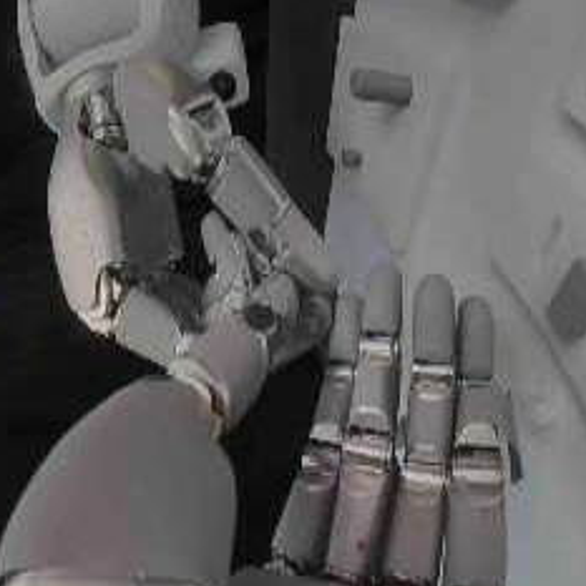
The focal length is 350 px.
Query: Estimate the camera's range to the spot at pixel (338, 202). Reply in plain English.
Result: The spot at pixel (338, 202) sits 35.0 cm from the camera.
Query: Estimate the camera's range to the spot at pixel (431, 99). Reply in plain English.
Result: The spot at pixel (431, 99) sits 18.0 cm from the camera.
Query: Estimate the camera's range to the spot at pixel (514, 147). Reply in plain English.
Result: The spot at pixel (514, 147) sits 13.7 cm from the camera.
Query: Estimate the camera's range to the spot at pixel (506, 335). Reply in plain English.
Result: The spot at pixel (506, 335) sits 14.8 cm from the camera.
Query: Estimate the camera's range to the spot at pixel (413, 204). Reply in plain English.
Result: The spot at pixel (413, 204) sits 20.9 cm from the camera.
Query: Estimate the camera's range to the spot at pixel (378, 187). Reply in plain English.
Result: The spot at pixel (378, 187) sits 24.3 cm from the camera.
